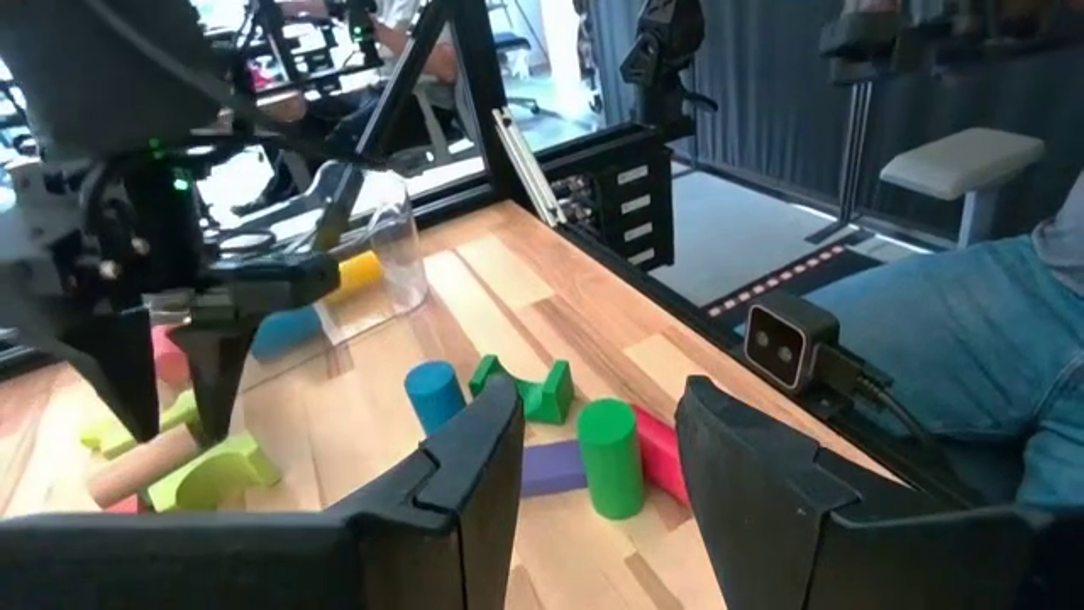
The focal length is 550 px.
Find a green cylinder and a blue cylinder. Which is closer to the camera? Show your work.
Green cylinder: at (607, 438), depth ≈ 25.5 cm
Blue cylinder: at (434, 392), depth ≈ 30.3 cm
Comparison: 25.5 < 30.3
Answer: green cylinder
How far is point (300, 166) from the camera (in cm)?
185.6
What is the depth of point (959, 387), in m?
0.602
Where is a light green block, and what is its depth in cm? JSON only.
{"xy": [231, 466], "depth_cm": 33.8}
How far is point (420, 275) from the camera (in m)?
0.503
